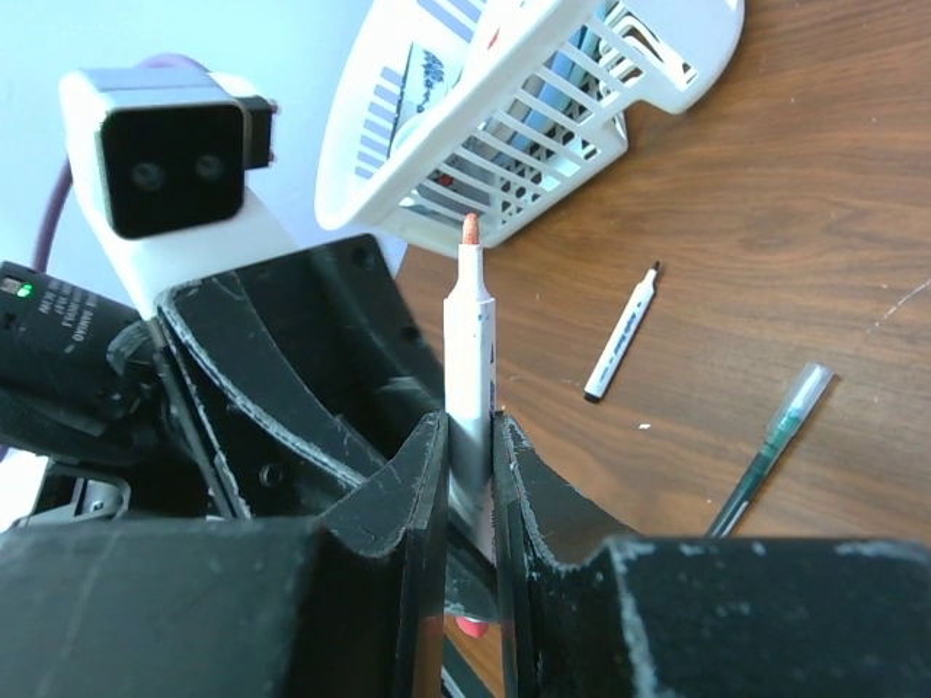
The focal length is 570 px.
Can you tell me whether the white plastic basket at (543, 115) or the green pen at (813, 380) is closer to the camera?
The green pen

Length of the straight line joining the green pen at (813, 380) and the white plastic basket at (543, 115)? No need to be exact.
26 centimeters

